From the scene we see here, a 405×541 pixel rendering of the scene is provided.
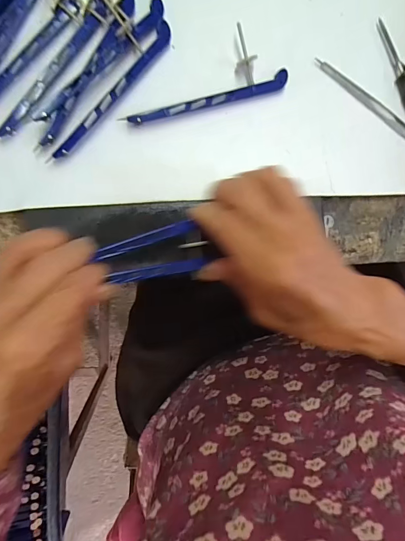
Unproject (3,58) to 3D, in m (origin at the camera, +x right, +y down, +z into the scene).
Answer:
(-0.134, -0.143, 0.224)

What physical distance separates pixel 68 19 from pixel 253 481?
0.314 meters

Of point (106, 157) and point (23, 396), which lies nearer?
point (23, 396)

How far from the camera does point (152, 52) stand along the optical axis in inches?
9.20

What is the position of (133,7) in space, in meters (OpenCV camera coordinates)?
(-0.048, -0.184, 0.232)

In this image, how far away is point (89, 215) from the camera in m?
0.231

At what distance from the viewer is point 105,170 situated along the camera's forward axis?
23.5 centimetres

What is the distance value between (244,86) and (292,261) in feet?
0.494

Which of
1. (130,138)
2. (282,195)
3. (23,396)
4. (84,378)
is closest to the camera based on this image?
(23,396)

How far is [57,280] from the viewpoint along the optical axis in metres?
0.167

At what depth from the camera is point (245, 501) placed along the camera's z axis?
0.177 metres

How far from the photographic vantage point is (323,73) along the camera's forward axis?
0.252m

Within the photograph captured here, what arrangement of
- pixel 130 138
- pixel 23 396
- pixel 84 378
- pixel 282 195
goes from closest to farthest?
pixel 23 396, pixel 282 195, pixel 130 138, pixel 84 378

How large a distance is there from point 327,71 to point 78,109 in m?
0.187

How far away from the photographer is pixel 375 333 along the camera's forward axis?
19.2 centimetres

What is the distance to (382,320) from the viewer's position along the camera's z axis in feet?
0.638

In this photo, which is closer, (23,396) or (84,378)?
(23,396)

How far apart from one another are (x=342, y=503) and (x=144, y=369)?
0.713 ft

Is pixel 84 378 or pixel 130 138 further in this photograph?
pixel 84 378

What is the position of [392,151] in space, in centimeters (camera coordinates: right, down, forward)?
(15.1, -9.5, 26.4)

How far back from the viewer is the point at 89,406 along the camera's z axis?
644mm

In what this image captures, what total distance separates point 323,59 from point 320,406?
257 millimetres

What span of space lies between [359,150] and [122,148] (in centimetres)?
18.1
